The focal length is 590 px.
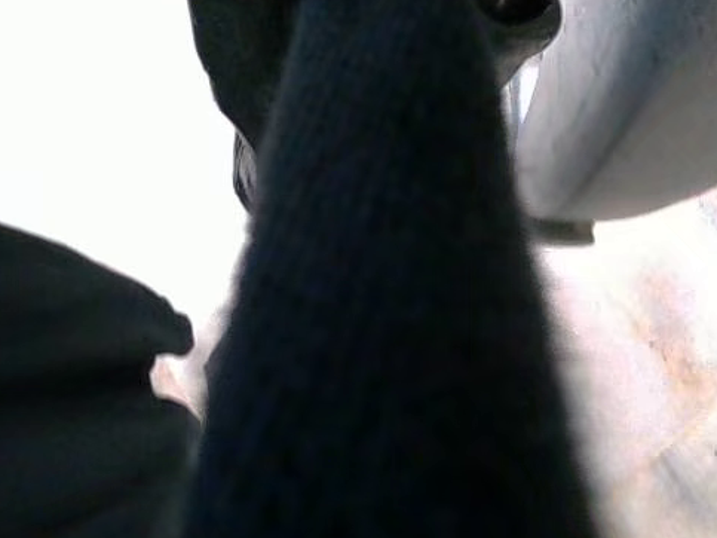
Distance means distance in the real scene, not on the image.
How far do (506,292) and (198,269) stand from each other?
611 millimetres

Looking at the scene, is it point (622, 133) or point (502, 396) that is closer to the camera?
point (502, 396)

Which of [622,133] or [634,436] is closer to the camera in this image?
[622,133]

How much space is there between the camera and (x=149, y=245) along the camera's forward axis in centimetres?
65.0

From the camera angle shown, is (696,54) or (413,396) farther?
(696,54)

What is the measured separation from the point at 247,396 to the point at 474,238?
0.029 meters

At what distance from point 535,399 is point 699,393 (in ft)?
2.063

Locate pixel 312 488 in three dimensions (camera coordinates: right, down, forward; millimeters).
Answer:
(-4, 19, 53)

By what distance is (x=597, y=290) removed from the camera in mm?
609

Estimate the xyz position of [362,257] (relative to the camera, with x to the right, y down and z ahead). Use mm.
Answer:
(0, -1, 61)

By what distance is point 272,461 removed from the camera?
5.4 centimetres

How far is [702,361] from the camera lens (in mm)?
594

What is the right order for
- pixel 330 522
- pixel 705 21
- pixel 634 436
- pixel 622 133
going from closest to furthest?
pixel 330 522 < pixel 705 21 < pixel 622 133 < pixel 634 436

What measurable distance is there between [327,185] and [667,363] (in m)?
0.623

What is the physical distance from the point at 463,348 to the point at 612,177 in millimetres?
156

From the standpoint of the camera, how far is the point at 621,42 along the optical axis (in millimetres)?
149

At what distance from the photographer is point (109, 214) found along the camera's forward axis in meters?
0.658

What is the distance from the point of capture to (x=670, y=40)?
0.140 meters

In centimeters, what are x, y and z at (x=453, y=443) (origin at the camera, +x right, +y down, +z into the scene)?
(0.8, 1.6, 5.4)

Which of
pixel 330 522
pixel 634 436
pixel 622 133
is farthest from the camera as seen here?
pixel 634 436

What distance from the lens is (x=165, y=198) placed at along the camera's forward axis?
0.655 metres

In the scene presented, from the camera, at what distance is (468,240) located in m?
0.063

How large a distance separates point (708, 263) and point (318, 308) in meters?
0.647
